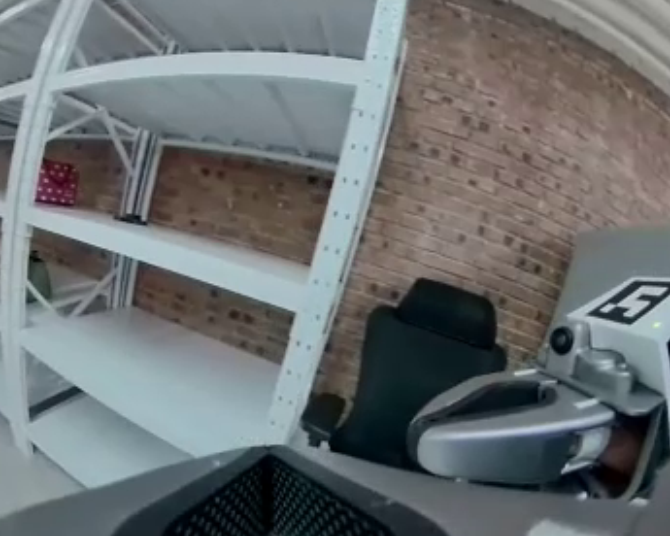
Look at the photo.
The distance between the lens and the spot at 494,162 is 117 cm.
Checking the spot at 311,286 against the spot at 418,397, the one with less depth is the spot at 311,286.
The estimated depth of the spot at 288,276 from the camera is 57 cm.
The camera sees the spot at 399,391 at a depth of 98 cm.
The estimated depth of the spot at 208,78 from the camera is 55 cm.
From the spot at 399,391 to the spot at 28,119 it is 154 cm.
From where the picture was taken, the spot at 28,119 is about 57 cm away.
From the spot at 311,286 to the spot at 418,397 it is 70 cm.
